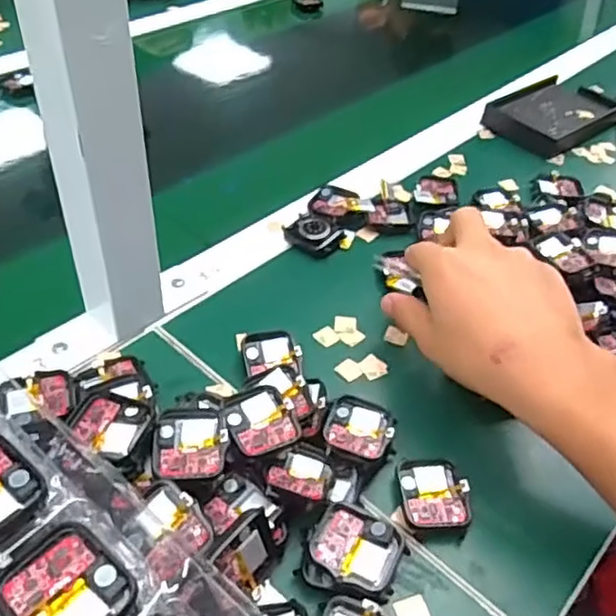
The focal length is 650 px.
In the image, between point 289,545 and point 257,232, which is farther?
point 257,232

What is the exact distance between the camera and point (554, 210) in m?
0.55

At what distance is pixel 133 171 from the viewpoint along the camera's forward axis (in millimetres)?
373

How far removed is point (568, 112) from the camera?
71.3 cm

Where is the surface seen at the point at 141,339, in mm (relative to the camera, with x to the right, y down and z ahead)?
(-114, 22, 443)

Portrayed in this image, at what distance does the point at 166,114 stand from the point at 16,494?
2098 millimetres

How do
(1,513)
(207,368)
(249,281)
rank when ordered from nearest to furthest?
(1,513), (207,368), (249,281)

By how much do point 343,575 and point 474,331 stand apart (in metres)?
0.14

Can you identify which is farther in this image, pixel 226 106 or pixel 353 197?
pixel 226 106

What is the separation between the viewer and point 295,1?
3.118 feet

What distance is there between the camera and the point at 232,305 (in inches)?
19.03

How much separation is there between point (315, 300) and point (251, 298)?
4.8 cm

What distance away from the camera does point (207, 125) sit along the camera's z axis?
2.21m

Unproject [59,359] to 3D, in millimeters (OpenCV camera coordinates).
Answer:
(-163, 34, 425)

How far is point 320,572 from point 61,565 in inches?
5.49

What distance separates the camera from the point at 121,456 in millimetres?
328

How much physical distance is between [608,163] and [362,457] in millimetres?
470

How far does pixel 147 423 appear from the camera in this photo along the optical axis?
1.115 feet

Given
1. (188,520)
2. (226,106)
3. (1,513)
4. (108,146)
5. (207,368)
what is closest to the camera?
(1,513)

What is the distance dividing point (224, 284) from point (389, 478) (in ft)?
0.65

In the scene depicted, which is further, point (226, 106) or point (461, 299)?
point (226, 106)

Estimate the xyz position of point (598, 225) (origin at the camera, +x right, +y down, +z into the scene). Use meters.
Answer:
(0.243, -0.069, 0.552)

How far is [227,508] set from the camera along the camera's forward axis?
0.34 metres
